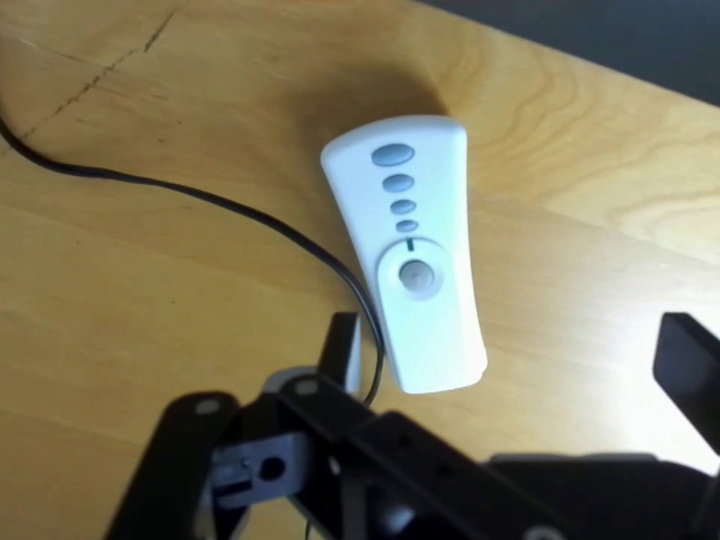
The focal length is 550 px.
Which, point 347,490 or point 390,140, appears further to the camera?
point 390,140

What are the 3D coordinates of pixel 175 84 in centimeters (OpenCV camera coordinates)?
(-8.1, -8.2, 25.0)

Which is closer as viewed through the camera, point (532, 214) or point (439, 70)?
point (439, 70)

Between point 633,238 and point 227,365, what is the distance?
0.717 ft

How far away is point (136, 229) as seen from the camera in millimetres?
277

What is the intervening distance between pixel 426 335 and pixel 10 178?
0.687 ft

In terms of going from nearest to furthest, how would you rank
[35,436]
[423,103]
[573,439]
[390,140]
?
[390,140]
[423,103]
[573,439]
[35,436]

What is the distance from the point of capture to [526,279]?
0.888 ft

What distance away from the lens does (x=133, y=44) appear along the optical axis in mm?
245

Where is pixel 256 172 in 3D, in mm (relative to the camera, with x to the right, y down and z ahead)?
(-48, -46, 262)

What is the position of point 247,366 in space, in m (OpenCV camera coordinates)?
(-0.060, 0.052, 0.302)

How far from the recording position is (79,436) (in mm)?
329

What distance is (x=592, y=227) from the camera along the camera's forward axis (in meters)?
0.257

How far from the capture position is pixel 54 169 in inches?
10.50

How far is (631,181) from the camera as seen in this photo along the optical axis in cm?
24.7

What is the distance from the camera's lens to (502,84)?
23.7 centimetres

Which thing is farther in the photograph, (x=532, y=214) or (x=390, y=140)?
(x=532, y=214)

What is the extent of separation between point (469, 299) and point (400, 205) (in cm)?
5.4

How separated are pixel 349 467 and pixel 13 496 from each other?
0.348 metres

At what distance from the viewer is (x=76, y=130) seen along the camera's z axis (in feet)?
0.858

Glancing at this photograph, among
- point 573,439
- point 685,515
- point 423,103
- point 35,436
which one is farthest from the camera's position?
point 35,436

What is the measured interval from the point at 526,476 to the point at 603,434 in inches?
9.66

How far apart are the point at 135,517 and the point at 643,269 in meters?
0.251
